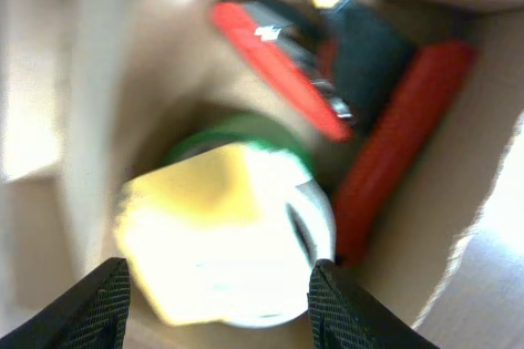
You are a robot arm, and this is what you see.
By how much, and which way, is the green tape roll at (249, 127) off to the side of the gripper? Tell me briefly. -> Should be 21mm to the right.
Where along the depth axis is the green tape roll at (249, 127), counting from the camera? Tell me briefly. -> Maybe 221mm.
